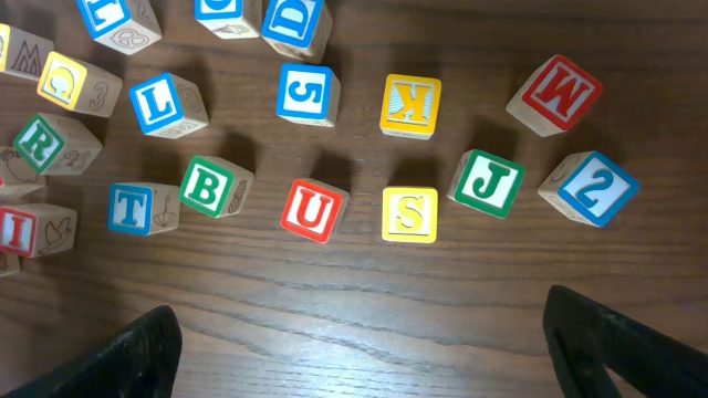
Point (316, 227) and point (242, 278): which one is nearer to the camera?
Point (316, 227).
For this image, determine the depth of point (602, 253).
Around 21.3 centimeters.
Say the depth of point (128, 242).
Around 26.0 centimeters.
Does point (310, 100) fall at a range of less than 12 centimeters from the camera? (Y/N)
N.
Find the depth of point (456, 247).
Around 22.6 centimeters.
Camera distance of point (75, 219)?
Around 26.4 centimeters.
